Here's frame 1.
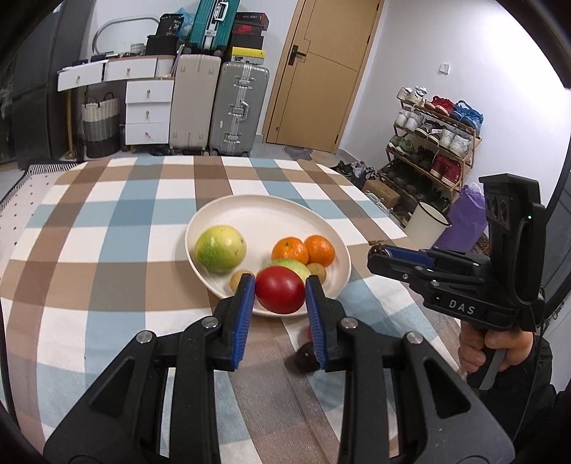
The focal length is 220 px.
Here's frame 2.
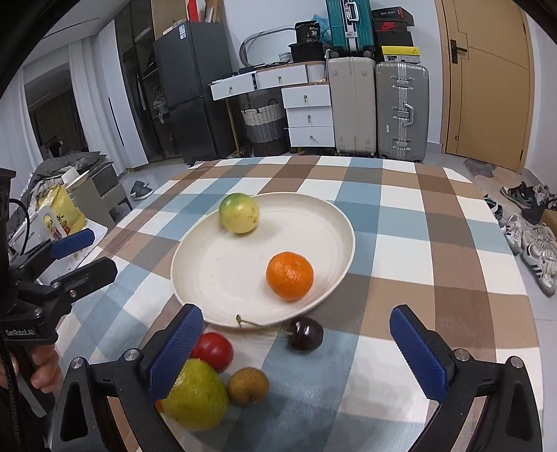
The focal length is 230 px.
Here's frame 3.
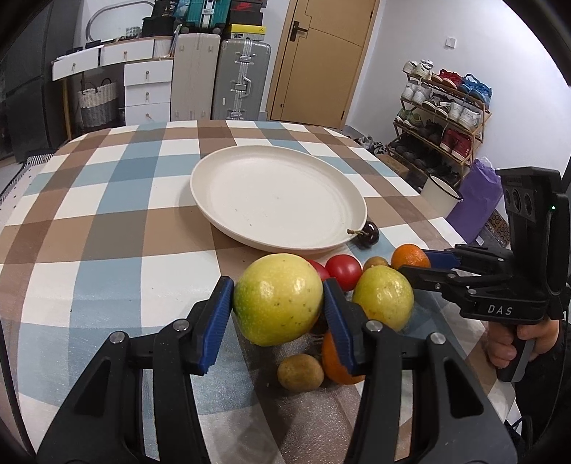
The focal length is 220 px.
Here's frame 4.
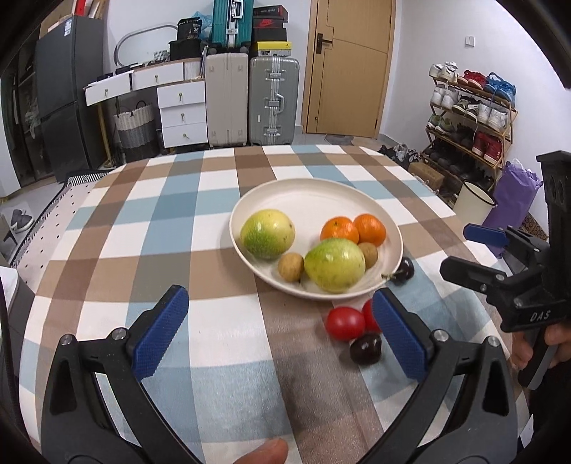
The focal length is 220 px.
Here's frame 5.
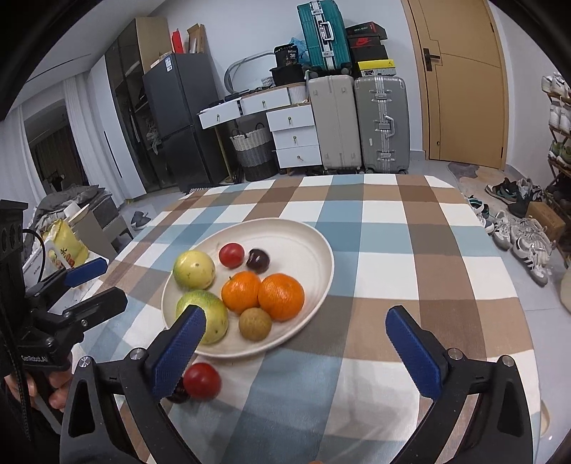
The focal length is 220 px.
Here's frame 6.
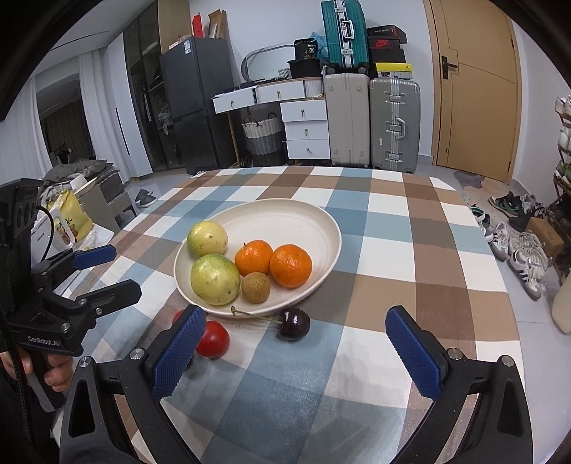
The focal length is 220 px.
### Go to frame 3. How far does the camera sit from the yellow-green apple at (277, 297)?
About 4.1in.

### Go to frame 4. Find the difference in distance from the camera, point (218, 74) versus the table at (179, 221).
About 40.8in.

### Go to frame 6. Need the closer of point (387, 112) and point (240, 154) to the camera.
Point (387, 112).

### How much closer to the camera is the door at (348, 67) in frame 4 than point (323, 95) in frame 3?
14.3in.

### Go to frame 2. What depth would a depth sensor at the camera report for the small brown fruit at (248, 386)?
About 4.8in.

